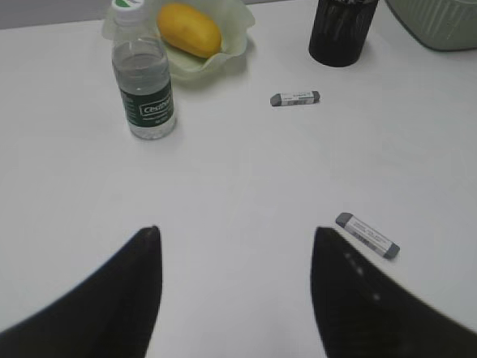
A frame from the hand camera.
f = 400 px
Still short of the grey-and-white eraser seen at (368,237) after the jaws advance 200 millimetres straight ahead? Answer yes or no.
yes
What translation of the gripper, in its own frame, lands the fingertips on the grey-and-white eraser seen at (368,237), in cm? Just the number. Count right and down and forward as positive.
(14.0, 15.8, 24.7)
